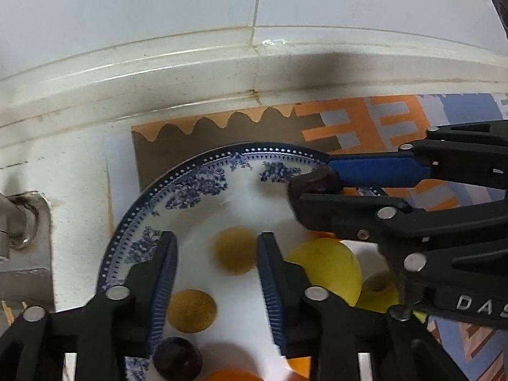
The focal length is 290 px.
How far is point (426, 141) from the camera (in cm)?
11.9
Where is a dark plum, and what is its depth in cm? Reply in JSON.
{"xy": [177, 360], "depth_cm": 12.3}
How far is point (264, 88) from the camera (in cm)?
24.5
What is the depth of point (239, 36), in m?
0.209
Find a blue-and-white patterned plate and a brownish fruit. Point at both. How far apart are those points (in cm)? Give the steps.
Blue-and-white patterned plate: at (183, 177), depth ≈ 18.8 cm
Brownish fruit: at (235, 250), depth ≈ 17.3 cm
Offset across the image ≈ 5.6 cm
Depth offset = 18.8 − 17.3 = 1.5 cm
Straight-line distance = √(offset across the image² + depth offset²) = √(5.6² + 1.5²) = 5.8 cm
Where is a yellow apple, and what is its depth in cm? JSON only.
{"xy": [327, 270], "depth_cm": 12.8}
